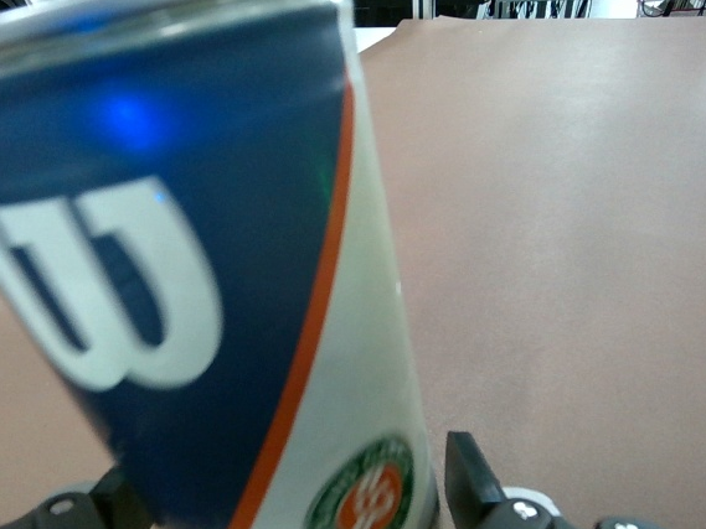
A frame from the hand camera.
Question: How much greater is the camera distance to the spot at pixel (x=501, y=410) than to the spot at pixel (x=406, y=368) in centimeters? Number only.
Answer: 15.0

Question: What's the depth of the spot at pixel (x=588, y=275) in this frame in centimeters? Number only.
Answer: 34.4

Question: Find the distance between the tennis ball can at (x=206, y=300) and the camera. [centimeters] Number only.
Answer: 8.1

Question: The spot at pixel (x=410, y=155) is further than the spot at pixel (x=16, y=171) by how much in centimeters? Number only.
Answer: 46.8

